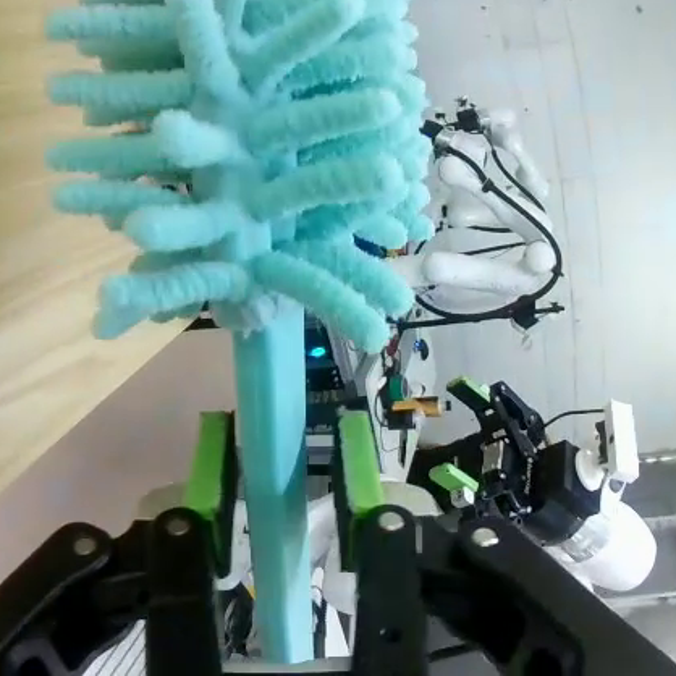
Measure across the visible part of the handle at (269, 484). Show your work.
Real size: about 1.4 cm
Edge pixels: (243, 485), (304, 484)
Size in the image = sqrt((304 - 243)^2 + (485 - 484)^2) = 61 px
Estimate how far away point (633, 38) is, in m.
2.493
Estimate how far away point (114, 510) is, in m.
0.671
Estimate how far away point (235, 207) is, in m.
0.101
